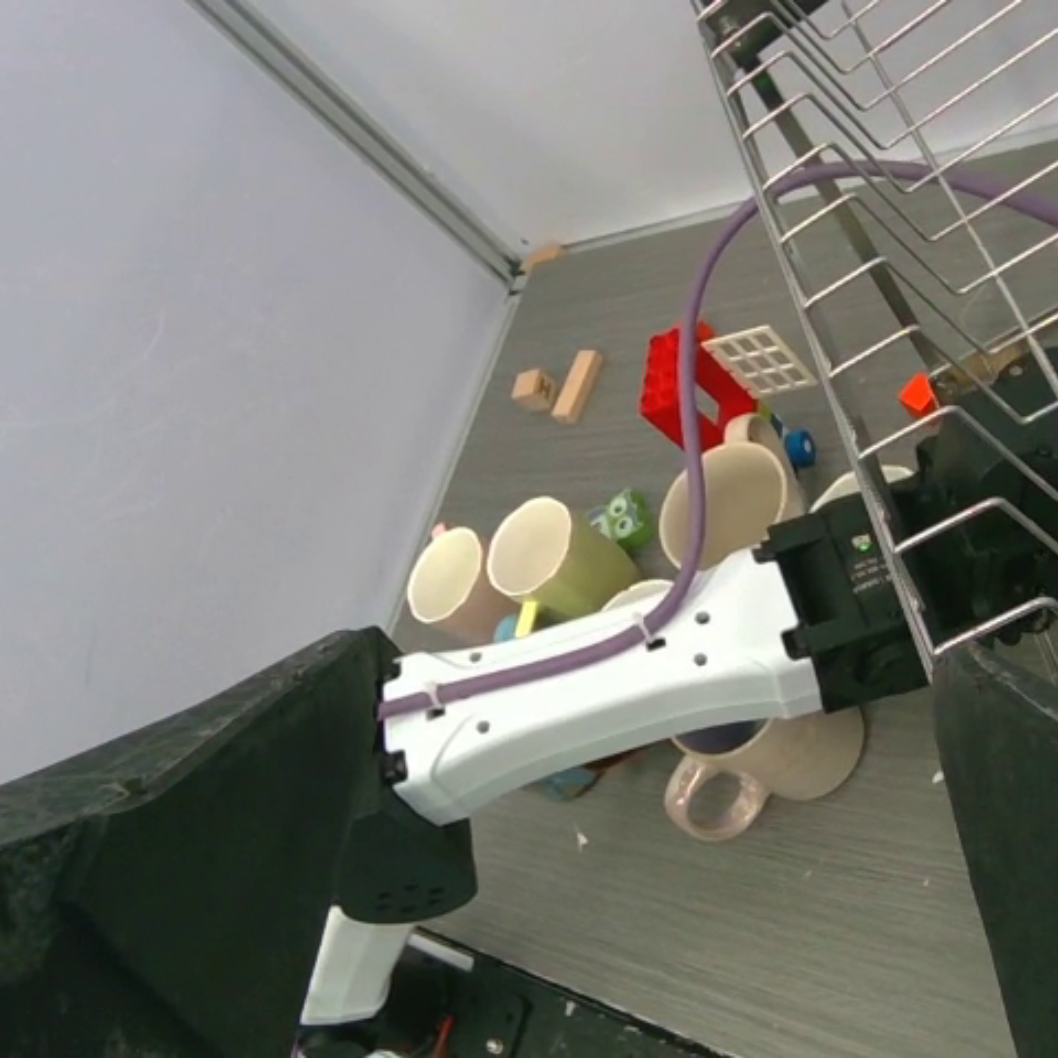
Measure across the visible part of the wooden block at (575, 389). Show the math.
Physical size ≈ 7.8 cm
Opposite edges: (562, 422), (592, 351)
Apparent size = √((592 − 562)² + (422 − 351)²) = 77 px
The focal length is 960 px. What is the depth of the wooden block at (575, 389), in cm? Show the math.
Distance from the camera = focal length × physical size / apparent size = 960 × 7.8 / 77 = 97.2 cm
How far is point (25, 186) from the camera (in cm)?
78.1
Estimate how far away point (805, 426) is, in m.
0.770
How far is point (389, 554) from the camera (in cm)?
106.8
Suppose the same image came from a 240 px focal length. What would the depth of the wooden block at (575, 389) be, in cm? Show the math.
Distance from the camera = focal length × physical size / apparent size = 240 × 7.8 / 77 = 24.3 cm
